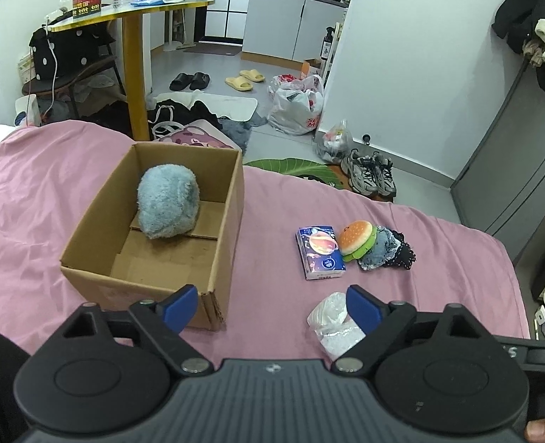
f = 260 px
<question>Checking: how far is the spot at pixel [444, 250] from my camera right now, in m? Reply in plain English.</question>
<answer>About 0.361 m from the camera.</answer>
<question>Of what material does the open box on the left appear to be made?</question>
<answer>The open box appears to be made of cardboard.</answer>
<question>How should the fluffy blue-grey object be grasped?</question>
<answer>Gently, with a light squeeze.</answer>
<question>What's the distance to the fluffy blue-grey plush at [168, 201] from the camera position, in m? Reply in plain English.</question>
<answer>The fluffy blue-grey plush at [168, 201] sits about 0.267 m away.</answer>
<question>Find the depth of the burger plush at [356, 239]. I need it in m. Reply in plain English.</question>
<answer>It's about 0.321 m away.</answer>
<question>Relative to the camera, is the tissue pack at [320, 253] nearer than the spot at pixel [296, 174]? (yes/no)</question>
<answer>Yes.</answer>
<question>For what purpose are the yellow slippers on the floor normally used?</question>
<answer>They are normally worn on the feet when walking about indoors.</answer>
